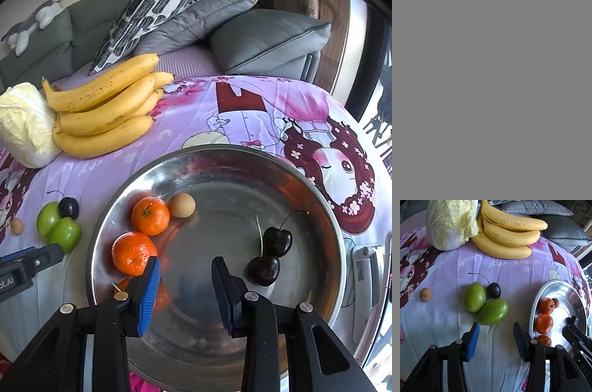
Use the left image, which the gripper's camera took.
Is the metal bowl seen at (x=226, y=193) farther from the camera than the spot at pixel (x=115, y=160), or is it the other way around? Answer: spot at pixel (x=115, y=160)
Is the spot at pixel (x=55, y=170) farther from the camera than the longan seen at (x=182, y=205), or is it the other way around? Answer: spot at pixel (x=55, y=170)
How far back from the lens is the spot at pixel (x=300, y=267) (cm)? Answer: 14.8
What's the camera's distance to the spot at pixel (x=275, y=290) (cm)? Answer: 14.3
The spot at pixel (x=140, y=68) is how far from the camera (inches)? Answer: 8.1
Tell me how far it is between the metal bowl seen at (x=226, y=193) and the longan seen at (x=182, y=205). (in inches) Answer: 2.0
